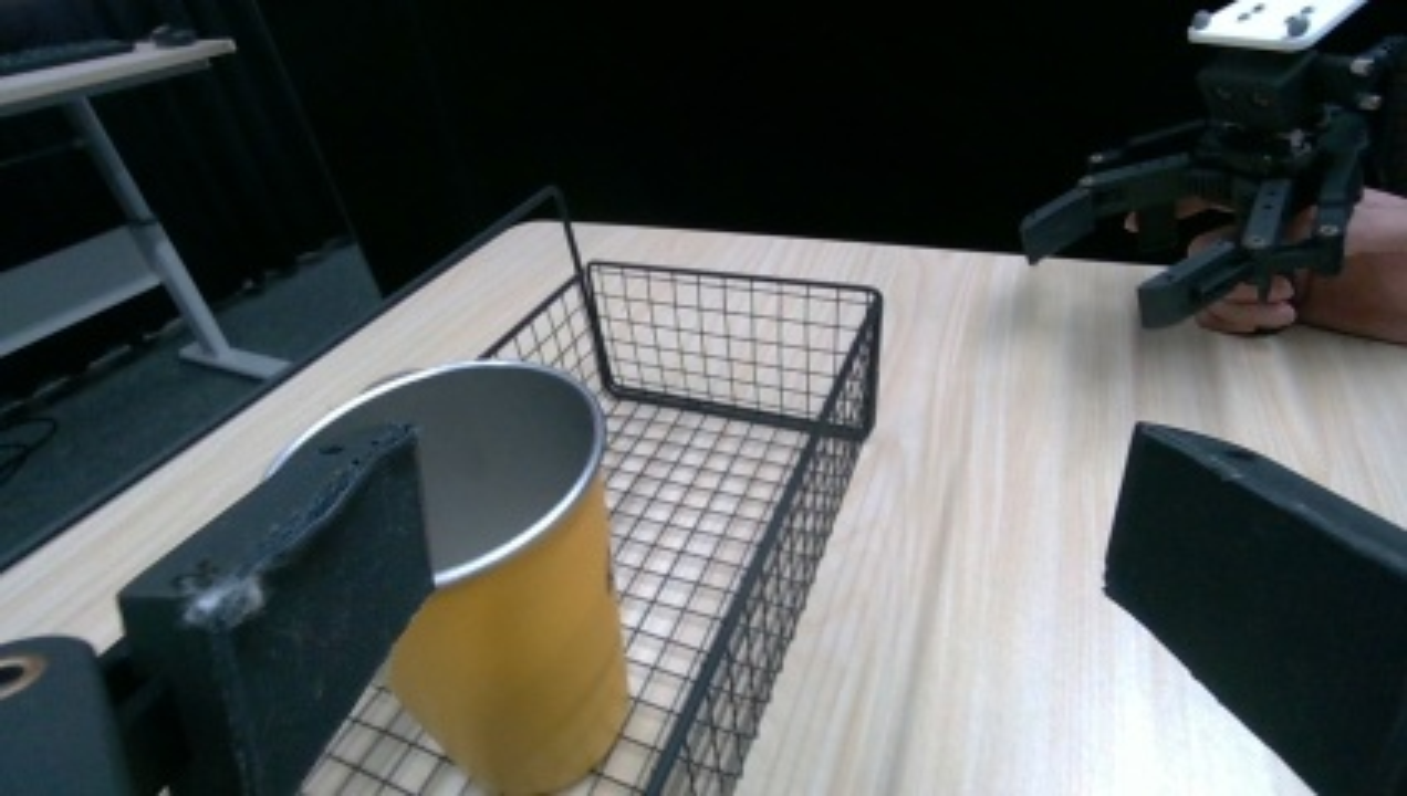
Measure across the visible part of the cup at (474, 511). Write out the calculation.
Actual size ≈ 13.1 cm
Opposite edges: (404, 377), (603, 756)
Apparent size = √((603 - 404)² + (756 - 377)²) = 428 px
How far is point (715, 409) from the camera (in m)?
0.37
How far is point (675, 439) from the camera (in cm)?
35.9
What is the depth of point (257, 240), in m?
2.20
